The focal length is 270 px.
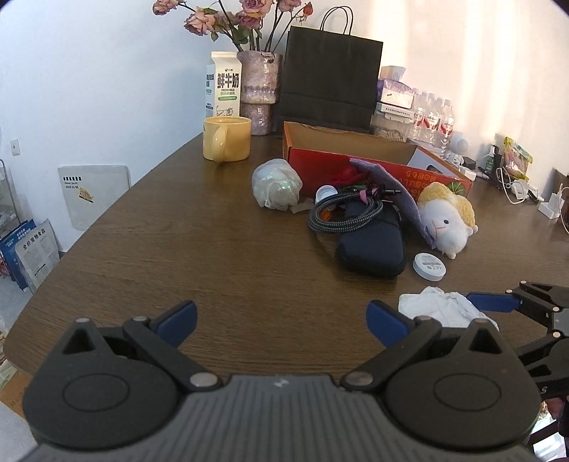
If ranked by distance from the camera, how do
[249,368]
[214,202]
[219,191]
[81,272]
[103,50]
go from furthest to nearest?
[103,50] → [219,191] → [214,202] → [81,272] → [249,368]

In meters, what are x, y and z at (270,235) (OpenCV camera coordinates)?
(-0.014, -0.002, 0.301)

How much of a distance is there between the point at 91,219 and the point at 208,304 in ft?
3.791

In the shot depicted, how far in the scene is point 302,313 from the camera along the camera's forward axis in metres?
0.212

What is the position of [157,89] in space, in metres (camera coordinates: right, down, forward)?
(-0.422, -0.497, 0.720)

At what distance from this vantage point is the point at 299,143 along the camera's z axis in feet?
1.857

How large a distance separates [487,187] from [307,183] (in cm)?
68.5

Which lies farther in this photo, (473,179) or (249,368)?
(473,179)

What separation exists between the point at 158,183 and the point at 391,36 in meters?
0.794

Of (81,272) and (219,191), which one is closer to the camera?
(81,272)

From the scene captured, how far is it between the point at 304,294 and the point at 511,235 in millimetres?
477

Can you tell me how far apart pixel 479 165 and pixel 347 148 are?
0.666 metres

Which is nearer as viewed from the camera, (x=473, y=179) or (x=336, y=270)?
(x=336, y=270)

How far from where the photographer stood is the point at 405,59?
64.1cm

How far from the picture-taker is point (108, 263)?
0.230 meters

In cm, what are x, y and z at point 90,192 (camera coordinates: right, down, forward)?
(-83.6, -19.5, 92.7)

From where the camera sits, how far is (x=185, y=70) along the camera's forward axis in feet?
2.258

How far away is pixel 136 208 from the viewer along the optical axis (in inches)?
12.66

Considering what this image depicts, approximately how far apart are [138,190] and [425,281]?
0.414 m

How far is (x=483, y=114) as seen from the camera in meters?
0.699

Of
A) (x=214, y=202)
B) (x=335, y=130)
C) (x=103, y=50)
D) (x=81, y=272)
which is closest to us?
(x=81, y=272)

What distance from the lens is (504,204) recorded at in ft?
1.805

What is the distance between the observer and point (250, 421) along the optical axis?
4.5 cm
